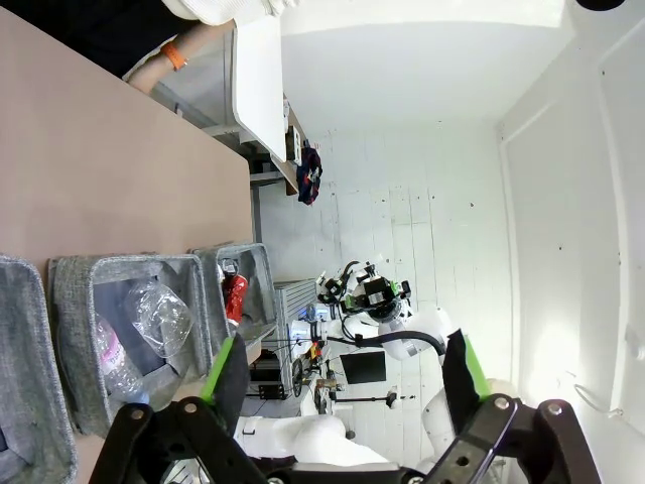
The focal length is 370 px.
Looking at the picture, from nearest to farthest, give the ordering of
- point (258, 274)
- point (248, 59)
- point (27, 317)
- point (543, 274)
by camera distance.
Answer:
point (27, 317) < point (258, 274) < point (248, 59) < point (543, 274)

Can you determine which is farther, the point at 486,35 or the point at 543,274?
the point at 543,274

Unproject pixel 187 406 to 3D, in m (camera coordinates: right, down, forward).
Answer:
(-0.045, 0.051, 0.105)

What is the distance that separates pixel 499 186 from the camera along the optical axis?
3.37 meters

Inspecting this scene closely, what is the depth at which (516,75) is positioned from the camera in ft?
7.68

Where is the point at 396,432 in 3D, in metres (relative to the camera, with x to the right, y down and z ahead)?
(0.725, 1.887, 3.384)

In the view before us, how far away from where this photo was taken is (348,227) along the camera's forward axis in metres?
3.64

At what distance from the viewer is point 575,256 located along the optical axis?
224.7cm

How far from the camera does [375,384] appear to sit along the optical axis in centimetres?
340.9

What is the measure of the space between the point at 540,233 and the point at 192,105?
2.99 meters

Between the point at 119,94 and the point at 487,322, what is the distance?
3.61m

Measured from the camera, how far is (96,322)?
0.42m

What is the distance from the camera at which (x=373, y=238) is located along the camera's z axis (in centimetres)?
358.9

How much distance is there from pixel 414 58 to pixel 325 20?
75.5cm

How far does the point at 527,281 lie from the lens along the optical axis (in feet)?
10.03

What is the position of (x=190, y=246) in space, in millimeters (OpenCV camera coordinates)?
(-279, -3, 722)

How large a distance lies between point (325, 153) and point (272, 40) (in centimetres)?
222.2

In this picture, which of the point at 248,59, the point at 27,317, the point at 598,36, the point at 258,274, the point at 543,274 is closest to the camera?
the point at 27,317

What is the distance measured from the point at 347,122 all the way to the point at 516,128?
1.63 metres

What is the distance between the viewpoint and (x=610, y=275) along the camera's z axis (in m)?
1.82

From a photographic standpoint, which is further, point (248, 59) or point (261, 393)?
point (261, 393)

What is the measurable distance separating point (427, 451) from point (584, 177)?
9.821 ft
